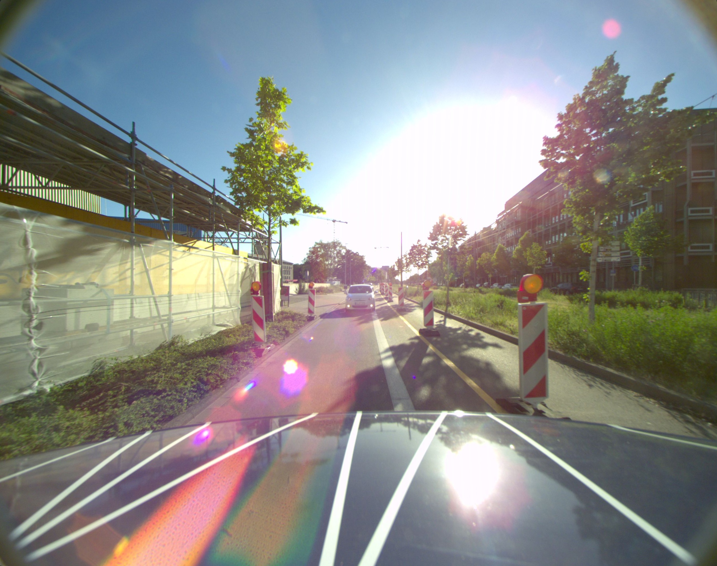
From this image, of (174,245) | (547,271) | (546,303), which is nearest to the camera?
(174,245)

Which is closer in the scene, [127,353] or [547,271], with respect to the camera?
[127,353]

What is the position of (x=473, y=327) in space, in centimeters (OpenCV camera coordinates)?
(375, 137, 829)

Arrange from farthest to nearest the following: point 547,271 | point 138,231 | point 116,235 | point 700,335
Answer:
point 547,271, point 138,231, point 116,235, point 700,335

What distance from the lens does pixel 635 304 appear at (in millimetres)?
13243

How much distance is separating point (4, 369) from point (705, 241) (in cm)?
5078

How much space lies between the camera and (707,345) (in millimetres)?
3136

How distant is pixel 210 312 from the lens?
720 cm

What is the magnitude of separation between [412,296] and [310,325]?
51.5 feet

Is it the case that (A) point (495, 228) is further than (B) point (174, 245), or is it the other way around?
(A) point (495, 228)

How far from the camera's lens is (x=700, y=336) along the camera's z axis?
362 cm

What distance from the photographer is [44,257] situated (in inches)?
195

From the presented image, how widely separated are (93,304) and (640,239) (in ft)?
75.9

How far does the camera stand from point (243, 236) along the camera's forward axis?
9.75 metres

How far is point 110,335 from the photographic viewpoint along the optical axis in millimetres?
3881

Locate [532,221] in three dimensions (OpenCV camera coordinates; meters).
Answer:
(40.55, -15.19, 59.32)

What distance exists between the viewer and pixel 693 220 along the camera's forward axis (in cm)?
2897

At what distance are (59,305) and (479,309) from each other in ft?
38.1

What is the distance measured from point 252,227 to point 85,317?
20.0ft

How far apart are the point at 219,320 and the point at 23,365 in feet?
12.1

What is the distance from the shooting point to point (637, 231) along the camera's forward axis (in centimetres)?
1458

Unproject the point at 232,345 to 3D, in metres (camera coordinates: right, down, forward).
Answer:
(-2.91, 1.36, 5.75)

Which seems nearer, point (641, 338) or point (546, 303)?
point (641, 338)
